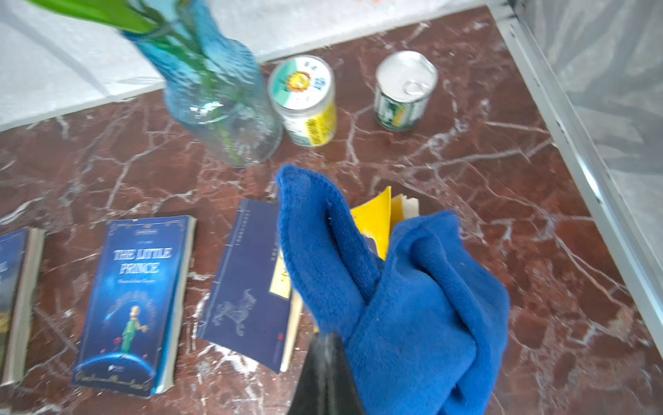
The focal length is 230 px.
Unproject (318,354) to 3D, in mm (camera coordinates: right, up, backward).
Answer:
(-2, -44, -74)

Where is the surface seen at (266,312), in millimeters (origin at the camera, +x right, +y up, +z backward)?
(-74, -124, -296)

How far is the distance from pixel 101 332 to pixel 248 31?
49.7 cm

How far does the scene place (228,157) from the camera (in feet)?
1.141

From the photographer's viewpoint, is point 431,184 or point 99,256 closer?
point 431,184

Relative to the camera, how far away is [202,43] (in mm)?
241

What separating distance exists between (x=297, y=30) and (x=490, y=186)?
1.323ft

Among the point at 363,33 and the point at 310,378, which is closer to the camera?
the point at 310,378

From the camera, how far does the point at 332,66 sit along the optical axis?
40.8 cm

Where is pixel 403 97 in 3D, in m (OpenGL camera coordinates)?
(0.102, 0.134, -0.302)

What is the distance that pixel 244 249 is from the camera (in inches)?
12.91

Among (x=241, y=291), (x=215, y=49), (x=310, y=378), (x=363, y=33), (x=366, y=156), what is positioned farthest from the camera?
(x=363, y=33)

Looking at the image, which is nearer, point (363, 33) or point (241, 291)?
point (241, 291)

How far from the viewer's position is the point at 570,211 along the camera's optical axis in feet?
0.957

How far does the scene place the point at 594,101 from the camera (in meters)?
0.331

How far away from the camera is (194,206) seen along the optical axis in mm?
371

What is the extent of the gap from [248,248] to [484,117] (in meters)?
0.387

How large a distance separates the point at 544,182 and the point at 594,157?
84 millimetres

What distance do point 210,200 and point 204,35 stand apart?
0.688ft

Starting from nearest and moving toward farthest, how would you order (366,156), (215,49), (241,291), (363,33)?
(215,49), (241,291), (366,156), (363,33)

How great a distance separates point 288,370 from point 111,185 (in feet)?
1.364

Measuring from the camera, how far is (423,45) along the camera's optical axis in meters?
0.392

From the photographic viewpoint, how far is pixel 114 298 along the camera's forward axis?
1.099 ft
